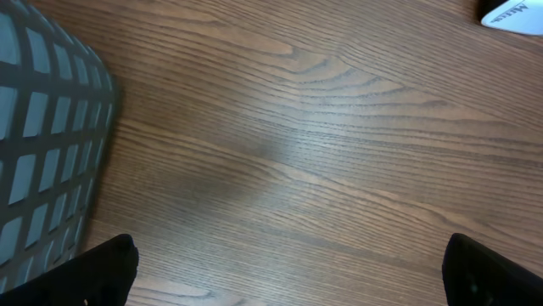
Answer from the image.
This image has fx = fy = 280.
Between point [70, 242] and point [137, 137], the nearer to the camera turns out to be point [70, 242].
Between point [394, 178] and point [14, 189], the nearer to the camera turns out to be point [14, 189].
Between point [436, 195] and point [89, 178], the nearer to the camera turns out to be point [89, 178].
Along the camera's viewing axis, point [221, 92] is 11.4 in out.
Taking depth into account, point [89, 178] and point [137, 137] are 2.5 in apart.
